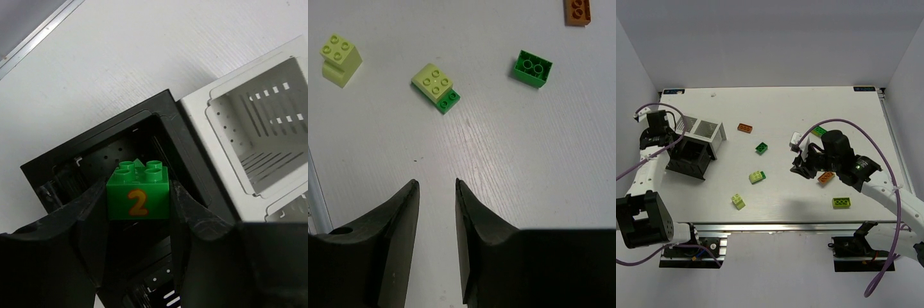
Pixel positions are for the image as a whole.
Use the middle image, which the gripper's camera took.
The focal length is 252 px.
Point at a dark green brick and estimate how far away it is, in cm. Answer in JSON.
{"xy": [532, 69], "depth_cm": 34.2}
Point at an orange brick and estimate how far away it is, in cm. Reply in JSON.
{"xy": [577, 10], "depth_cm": 37.5}
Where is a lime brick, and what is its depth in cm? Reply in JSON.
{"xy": [342, 59], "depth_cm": 30.7}
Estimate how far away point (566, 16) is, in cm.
38.1
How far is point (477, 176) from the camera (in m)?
0.336
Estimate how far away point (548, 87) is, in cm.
36.2
